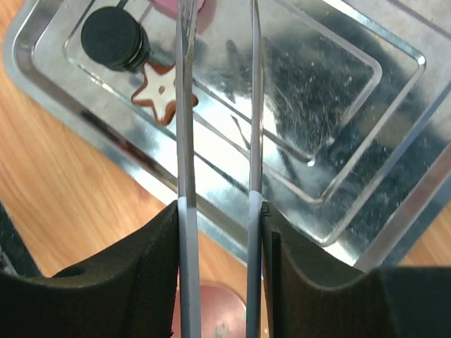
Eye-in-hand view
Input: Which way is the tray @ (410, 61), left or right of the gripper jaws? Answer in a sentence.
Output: For alignment with the tray @ (410, 61), the direction of travel is right.
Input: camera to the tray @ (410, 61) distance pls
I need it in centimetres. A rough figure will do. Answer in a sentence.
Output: The camera is separated from the tray @ (410, 61) by 24 cm.
